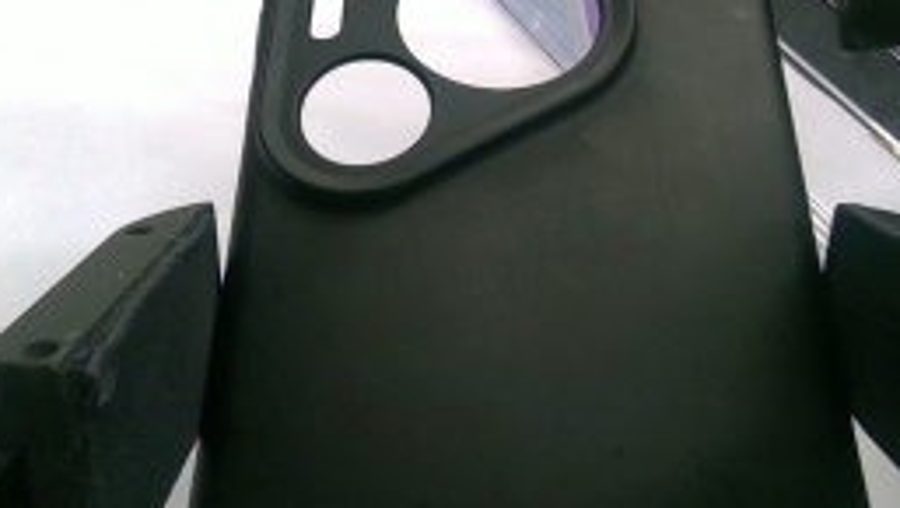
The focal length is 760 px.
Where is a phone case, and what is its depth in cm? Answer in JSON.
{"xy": [527, 467], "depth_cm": 7.6}
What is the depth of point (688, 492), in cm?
7.5
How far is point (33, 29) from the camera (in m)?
0.230
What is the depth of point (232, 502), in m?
0.076
